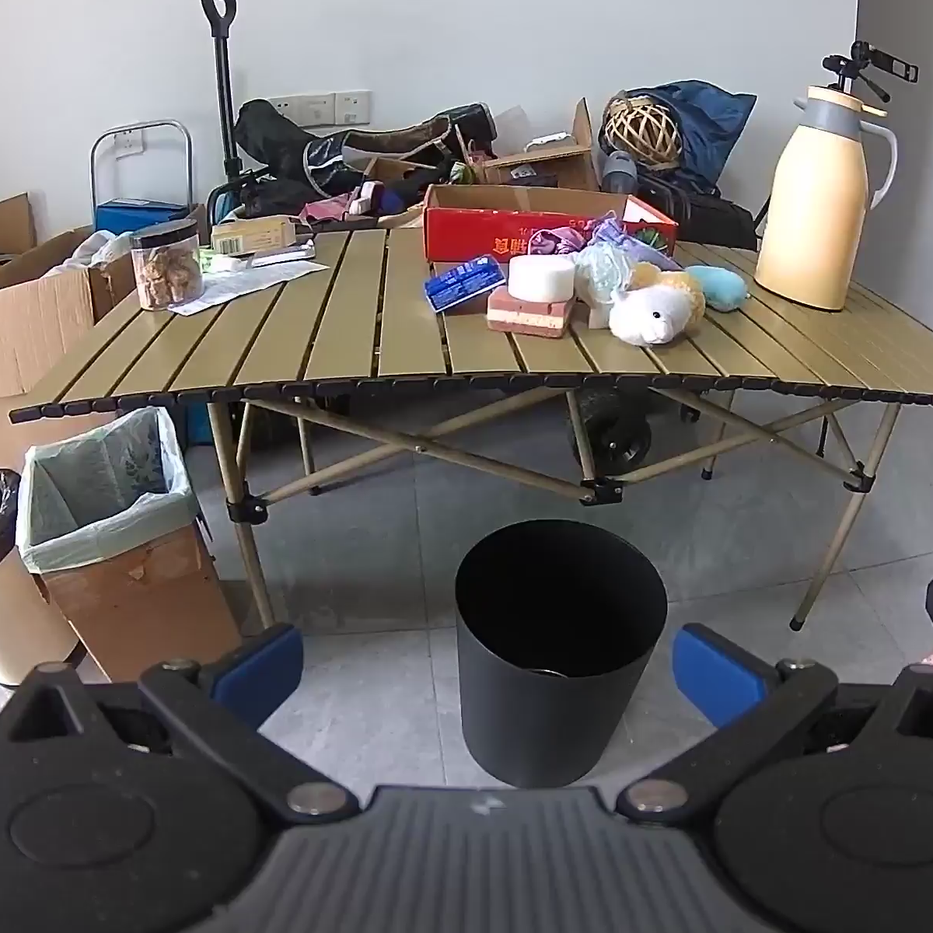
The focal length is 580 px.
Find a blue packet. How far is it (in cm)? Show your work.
Pixel: (464, 283)
Opposite edges: (427, 299), (500, 266)
Span in pixels = sqrt((500 - 427)**2 + (299 - 266)**2) = 80 px
Physical span ~ 7.7 cm
Distance = focal length * physical span / span in pixels = 580 * 7.7 / 80 = 55.8 cm
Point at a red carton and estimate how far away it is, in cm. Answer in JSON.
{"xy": [495, 232], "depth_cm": 68.2}
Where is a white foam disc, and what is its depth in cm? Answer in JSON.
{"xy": [542, 277], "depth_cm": 48.7}
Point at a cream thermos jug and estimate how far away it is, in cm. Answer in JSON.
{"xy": [818, 201], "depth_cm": 60.5}
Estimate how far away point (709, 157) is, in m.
1.151
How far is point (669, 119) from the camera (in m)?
1.130
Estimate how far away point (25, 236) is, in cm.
110.4
